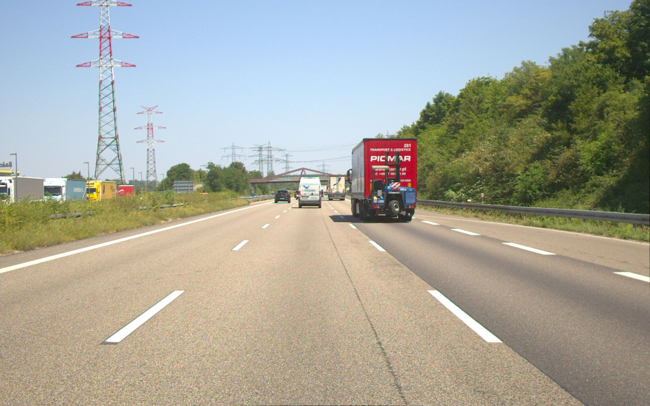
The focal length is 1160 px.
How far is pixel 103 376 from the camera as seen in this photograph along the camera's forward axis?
946 centimetres

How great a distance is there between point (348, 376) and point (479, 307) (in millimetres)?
5950

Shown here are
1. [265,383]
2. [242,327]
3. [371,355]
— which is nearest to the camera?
[265,383]

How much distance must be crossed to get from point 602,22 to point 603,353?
58.3 meters

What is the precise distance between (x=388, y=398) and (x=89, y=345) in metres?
3.91

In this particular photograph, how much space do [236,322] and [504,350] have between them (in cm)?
358

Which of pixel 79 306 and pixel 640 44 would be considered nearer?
pixel 79 306

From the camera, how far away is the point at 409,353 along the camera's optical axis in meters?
10.7

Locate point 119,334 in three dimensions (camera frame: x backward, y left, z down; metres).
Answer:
(-12.16, 2.13, 1.41)

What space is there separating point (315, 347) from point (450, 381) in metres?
2.39

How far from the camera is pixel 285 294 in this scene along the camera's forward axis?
16731 mm

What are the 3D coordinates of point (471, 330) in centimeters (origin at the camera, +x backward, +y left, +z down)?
(-1255, -161, 142)

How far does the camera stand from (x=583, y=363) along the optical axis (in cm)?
1014

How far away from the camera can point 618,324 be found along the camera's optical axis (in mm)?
12970

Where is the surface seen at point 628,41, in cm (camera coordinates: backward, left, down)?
(-6414, -1688, -867)

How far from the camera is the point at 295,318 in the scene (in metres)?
13.6

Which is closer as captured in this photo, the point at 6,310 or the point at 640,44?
the point at 6,310

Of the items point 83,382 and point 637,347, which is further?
point 637,347

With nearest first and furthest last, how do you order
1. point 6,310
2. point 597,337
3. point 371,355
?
point 371,355 < point 597,337 < point 6,310

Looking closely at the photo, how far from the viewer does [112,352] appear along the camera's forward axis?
10782mm

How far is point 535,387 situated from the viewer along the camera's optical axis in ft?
29.3

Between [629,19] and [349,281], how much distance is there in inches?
2186

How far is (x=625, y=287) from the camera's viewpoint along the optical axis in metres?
17.9
